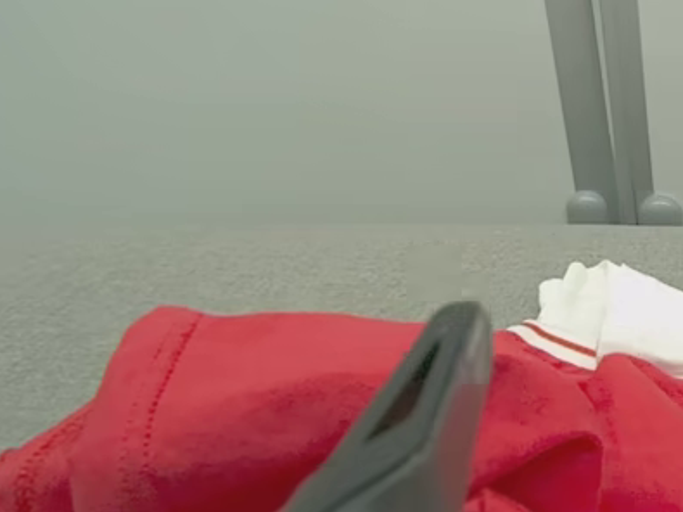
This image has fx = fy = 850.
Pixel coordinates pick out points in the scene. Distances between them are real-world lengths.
The distance of the spot at pixel (x=664, y=386) from the spot at pixel (x=197, y=189) is about 75.0 centimetres.
The spot at pixel (x=369, y=343) is at a depth of 22.5 centimetres.
Between the spot at pixel (x=680, y=409) and the spot at pixel (x=68, y=44), the distance is 82.1 centimetres.
